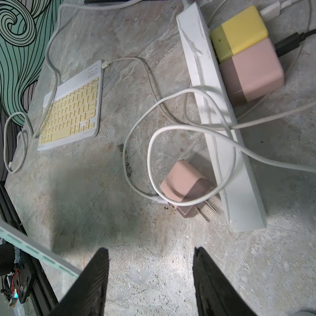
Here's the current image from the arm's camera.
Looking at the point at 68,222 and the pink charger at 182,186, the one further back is the point at 68,222.
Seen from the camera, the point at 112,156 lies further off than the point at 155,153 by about 4.8 centimetres.
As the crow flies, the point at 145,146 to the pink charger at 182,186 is 9.1 centimetres.
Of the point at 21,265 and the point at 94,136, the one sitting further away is the point at 21,265.
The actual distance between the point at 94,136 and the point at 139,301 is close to 24.6 centimetres.
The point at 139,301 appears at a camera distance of 22.1 centimetres.
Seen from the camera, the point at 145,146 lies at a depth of 25.2 centimetres.
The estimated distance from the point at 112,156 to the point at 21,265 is 33.6 centimetres.
